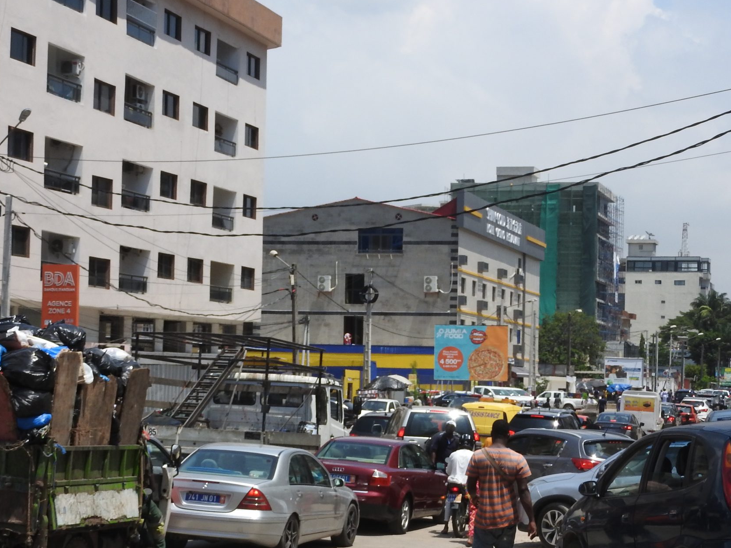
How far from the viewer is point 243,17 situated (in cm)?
5392

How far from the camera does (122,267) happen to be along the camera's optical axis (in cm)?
4725

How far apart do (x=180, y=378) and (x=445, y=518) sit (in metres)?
11.5

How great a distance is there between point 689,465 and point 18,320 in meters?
6.28

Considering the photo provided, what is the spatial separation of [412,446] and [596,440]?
3047mm

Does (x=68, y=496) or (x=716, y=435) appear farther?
(x=68, y=496)

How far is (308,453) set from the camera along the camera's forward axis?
55.1 ft

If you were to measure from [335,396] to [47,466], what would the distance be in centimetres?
1926

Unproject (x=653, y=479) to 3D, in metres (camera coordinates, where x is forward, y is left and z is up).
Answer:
(9.78, -2.27, -1.62)

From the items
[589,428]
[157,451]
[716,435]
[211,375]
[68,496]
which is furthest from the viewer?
[589,428]

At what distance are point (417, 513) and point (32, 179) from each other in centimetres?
2501

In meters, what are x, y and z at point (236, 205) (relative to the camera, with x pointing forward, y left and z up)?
(54.53, 5.70, 3.04)

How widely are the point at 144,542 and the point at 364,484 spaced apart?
23.9 ft

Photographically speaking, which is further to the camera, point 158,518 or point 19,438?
point 158,518

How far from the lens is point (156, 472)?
1327 centimetres

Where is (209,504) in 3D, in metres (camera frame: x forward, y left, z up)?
(15.14, 1.93, -2.84)

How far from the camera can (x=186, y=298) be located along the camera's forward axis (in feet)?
165

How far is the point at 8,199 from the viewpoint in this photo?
1232 inches

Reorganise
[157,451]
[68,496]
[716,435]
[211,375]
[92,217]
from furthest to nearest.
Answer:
[92,217], [211,375], [157,451], [68,496], [716,435]

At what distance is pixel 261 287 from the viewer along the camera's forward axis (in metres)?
63.6

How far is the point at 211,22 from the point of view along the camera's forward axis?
52.6 meters

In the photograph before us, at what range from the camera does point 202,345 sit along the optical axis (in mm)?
25503

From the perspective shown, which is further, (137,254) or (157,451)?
(137,254)
